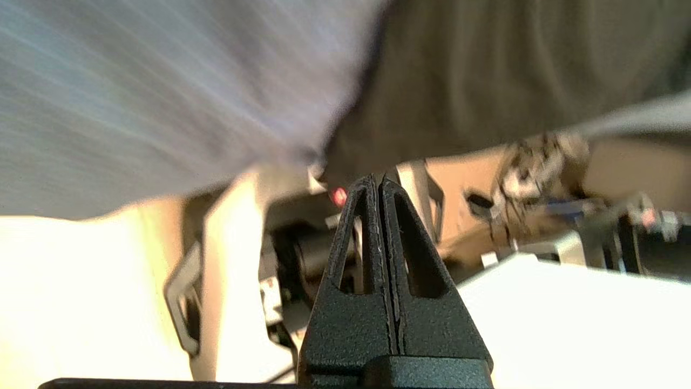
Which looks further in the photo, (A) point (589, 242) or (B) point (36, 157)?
(A) point (589, 242)

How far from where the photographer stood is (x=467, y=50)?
19.4 centimetres

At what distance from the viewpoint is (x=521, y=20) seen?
20.4 centimetres

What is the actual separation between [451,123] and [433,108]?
2.2 centimetres

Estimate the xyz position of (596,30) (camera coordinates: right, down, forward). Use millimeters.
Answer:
(176, -117, 244)

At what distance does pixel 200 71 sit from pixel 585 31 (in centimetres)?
25.2

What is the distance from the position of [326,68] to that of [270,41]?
0.097 feet

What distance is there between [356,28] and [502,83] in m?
0.12

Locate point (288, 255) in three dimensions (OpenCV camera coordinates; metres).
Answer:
(-0.096, 0.098, 0.591)

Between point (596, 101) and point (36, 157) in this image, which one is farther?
point (596, 101)

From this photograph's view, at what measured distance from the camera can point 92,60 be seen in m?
0.12

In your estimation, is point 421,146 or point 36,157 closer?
point 36,157

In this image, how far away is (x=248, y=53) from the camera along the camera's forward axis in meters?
0.14

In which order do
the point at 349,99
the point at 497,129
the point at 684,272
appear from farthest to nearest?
the point at 684,272 → the point at 497,129 → the point at 349,99

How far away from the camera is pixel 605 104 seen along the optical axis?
0.30 m

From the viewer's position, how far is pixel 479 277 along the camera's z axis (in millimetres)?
377

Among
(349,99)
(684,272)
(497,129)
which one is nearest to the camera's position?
(349,99)

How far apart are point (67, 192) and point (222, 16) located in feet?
0.34

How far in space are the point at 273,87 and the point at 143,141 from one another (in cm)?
5.9

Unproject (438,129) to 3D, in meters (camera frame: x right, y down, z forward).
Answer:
(0.059, -0.043, 0.224)

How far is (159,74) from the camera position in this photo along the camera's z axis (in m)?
0.13

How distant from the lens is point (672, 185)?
3.297 ft

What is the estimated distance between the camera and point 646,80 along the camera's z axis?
315mm
